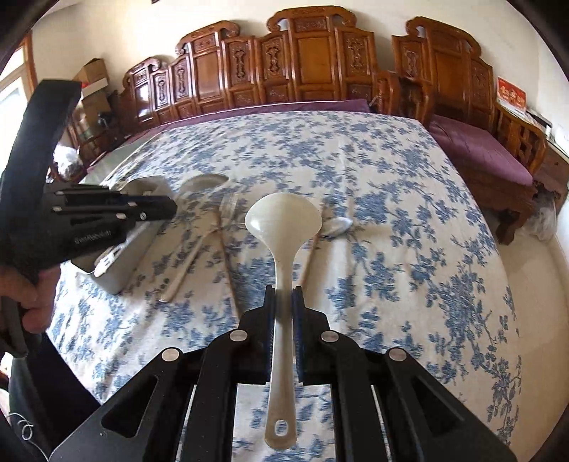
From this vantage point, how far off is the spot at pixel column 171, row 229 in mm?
Roughly 308 millimeters.
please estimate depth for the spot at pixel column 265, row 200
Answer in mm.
Roughly 158 millimeters.
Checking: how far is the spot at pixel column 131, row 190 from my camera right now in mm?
Roughly 348 millimeters.
